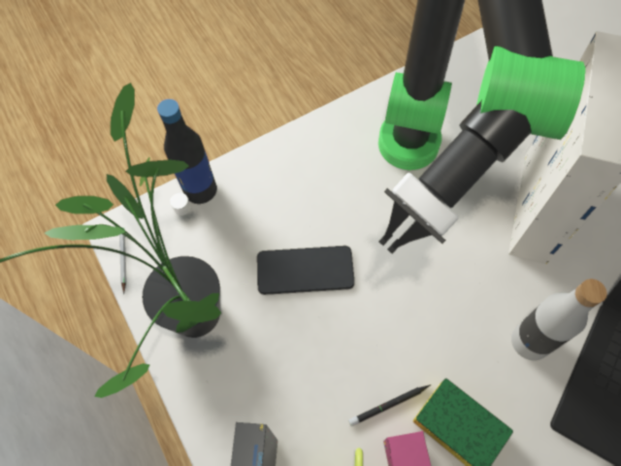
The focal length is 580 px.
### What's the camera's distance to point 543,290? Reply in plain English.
About 92.6 centimeters from the camera.

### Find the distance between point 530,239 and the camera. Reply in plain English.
The depth is 88.9 centimeters.

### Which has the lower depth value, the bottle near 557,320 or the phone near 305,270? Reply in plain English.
The bottle is closer to the camera.

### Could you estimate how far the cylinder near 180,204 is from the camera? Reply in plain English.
Maybe 97.9 centimeters.

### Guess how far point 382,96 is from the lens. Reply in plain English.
I'd say 109.7 centimeters.

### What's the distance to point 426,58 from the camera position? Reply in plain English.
84.3 centimeters, roughly.

